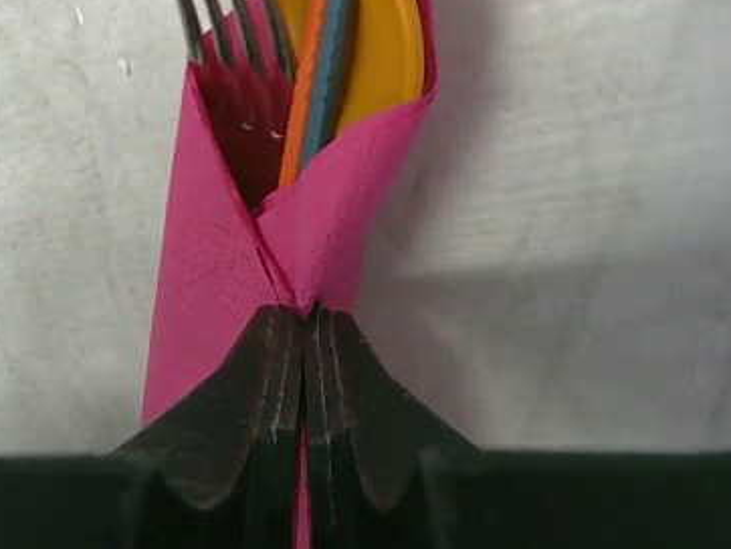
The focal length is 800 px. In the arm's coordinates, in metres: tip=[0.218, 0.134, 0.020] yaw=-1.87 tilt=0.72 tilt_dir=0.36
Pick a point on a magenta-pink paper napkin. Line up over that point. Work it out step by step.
Magenta-pink paper napkin: pixel (237, 259)
Spot straight below the gripper: (343, 274)
Gap right in the image ~ -0.013 m
Gap up in the image ~ 0.008 m
Image right, in the arm's axes = (cos(yaw), sin(yaw)) = (cos(-1.87), sin(-1.87)) = (-0.295, -0.956)
Image up, in the arm's axes = (-sin(yaw), cos(yaw)) = (0.956, -0.295)
Move = gap right * image right + gap up * image up = -0.013 * (-0.295, -0.956) + 0.008 * (0.956, -0.295) = (0.011, 0.010) m
Target = tip + move = (0.218, 0.134) + (0.011, 0.010) = (0.229, 0.144) m
Distance to move = sqrt(0.011**2 + 0.010**2) = 0.015 m
Already lined up (within 0.02 m)? 0.015 < 0.02, so yes
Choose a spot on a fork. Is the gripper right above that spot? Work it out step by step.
Fork: pixel (277, 71)
Spot straight below the gripper: (343, 274)
Gap right in the image ~ -0.012 m
Gap up in the image ~ 0.042 m
Image right, in the arm's axes = (cos(yaw), sin(yaw)) = (cos(-1.87), sin(-1.87)) = (-0.295, -0.956)
Image up, in the arm's axes = (-sin(yaw), cos(yaw)) = (0.956, -0.295)
Move = gap right * image right + gap up * image up = -0.012 * (-0.295, -0.956) + 0.042 * (0.956, -0.295) = (0.044, -0.001) m
Target = tip + move = (0.218, 0.134) + (0.044, -0.001) = (0.262, 0.133) m
Distance to move = sqrt(0.044**2 + (-0.001)**2) = 0.044 m
Lined up (within 0.02 m)? 0.044 >= 0.02, so no
